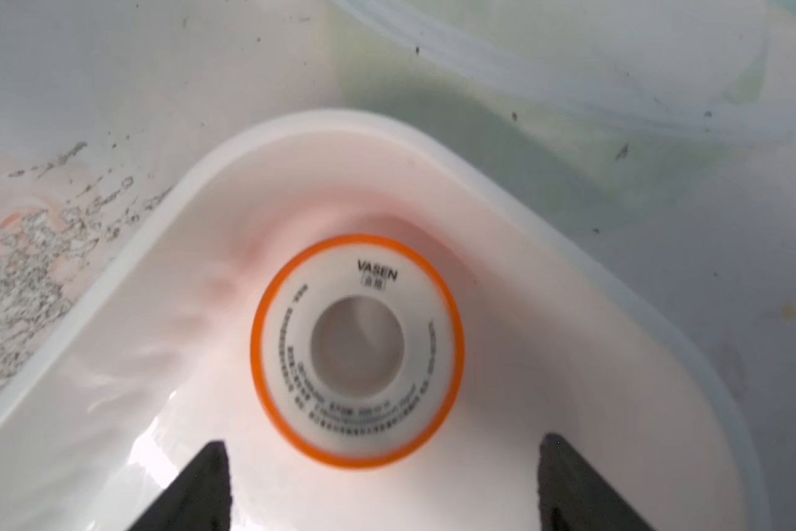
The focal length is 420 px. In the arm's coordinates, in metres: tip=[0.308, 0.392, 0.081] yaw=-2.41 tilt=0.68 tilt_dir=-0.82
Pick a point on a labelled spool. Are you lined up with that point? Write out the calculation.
Labelled spool: at (315, 351)
Going straight down, the gripper lands at: (377, 415)
Gap right in the picture ≈ -0.020 m
Gap up in the picture ≈ 0.018 m
Picture right, in the arm's axes = (cos(yaw), sin(yaw)) = (cos(-2.41), sin(-2.41)) = (-0.744, -0.668)
Picture up, in the arm's axes = (-sin(yaw), cos(yaw)) = (0.668, -0.744)
Move = gap right × picture right + gap up × picture up = -0.020 × (-0.744, -0.668) + 0.018 × (0.668, -0.744) = (0.027, 0.000) m
New position = tip + move = (0.308, 0.392) + (0.027, 0.000) = (0.335, 0.392) m
Distance to move = √(0.027² + 0.000²) = 0.027 m
Lined up (within 0.02 m)? 0.027 ≥ 0.02, so no
